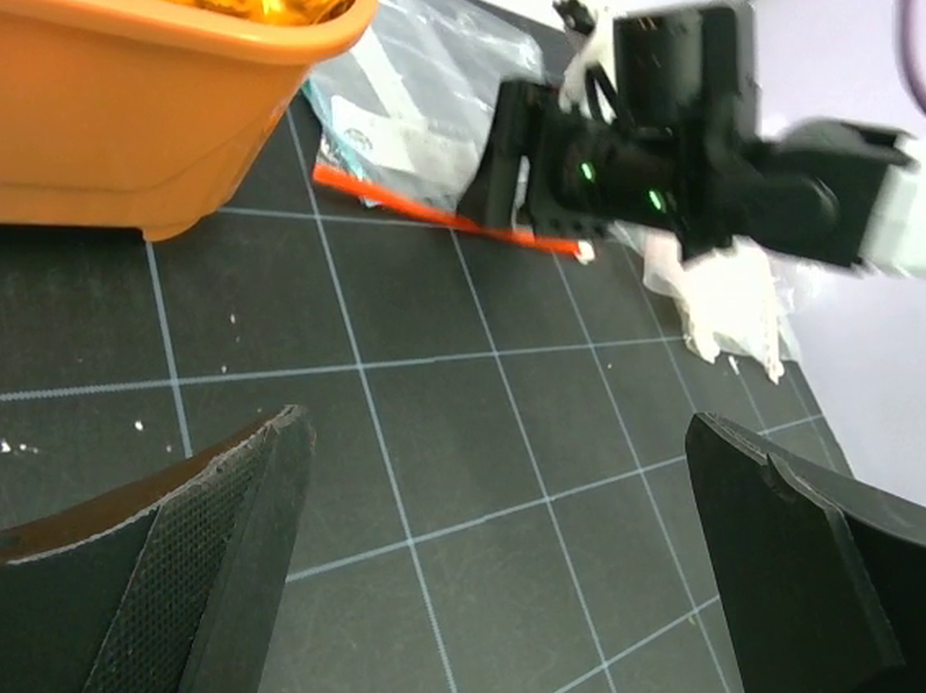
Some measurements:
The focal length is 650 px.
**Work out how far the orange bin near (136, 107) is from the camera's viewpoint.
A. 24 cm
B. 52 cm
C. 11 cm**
A.

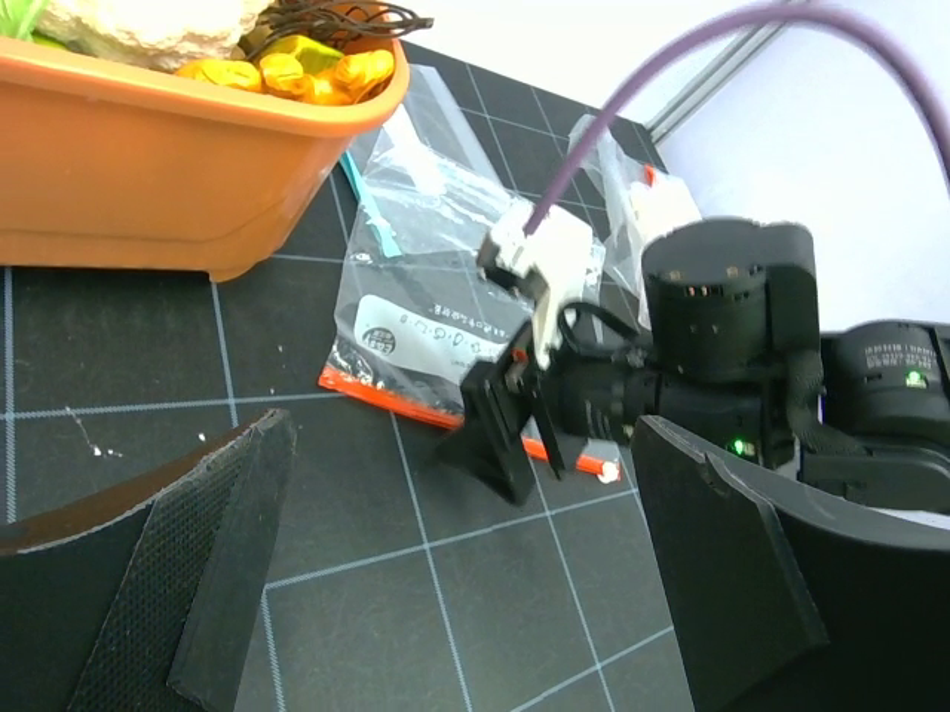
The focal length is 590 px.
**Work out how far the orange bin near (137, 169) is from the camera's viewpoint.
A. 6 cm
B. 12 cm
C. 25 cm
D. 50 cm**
C.

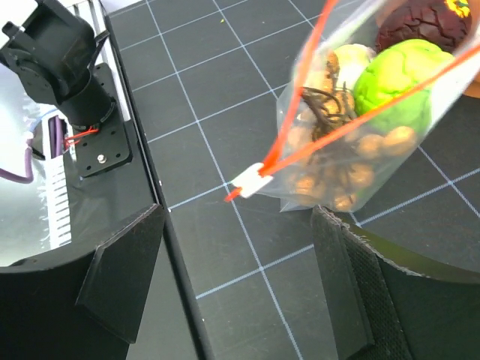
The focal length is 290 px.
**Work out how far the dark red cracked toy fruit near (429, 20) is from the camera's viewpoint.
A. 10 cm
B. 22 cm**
B.

